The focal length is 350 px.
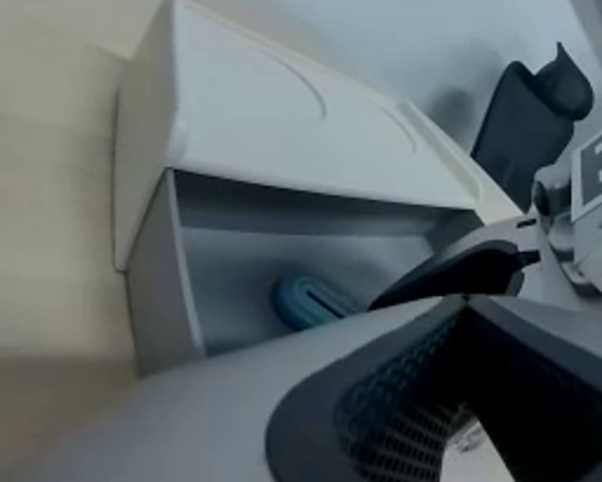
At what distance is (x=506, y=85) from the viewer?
79.1cm

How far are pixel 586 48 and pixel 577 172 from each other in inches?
59.67

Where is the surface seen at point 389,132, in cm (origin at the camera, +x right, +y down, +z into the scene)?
(6.7, -8.5, 27.4)

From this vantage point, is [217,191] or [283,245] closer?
[217,191]

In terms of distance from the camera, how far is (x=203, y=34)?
19.7 cm

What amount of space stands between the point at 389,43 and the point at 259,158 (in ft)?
2.72

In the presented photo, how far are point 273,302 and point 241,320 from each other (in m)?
0.02

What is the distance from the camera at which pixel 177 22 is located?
174mm

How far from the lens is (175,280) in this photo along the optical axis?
4.94 inches

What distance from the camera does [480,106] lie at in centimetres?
110.7

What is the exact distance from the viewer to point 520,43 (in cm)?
89.1

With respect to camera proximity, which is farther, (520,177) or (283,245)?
(520,177)

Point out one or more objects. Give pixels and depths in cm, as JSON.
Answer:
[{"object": "box", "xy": [186, 132], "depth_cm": 13.8}]

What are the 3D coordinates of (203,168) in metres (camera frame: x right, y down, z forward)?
(-0.037, -0.025, 0.141)

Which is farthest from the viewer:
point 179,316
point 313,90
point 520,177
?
point 520,177

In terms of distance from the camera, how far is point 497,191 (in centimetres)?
62.1

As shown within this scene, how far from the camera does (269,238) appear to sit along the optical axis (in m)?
0.23

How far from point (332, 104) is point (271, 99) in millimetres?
62
